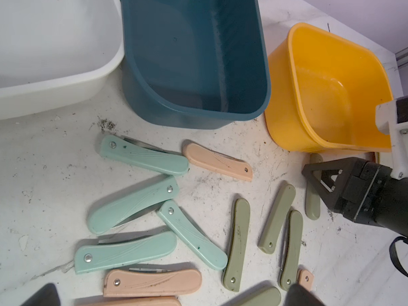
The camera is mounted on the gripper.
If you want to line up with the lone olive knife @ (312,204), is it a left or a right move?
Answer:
right
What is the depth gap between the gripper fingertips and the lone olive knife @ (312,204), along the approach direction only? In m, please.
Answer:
0.216 m
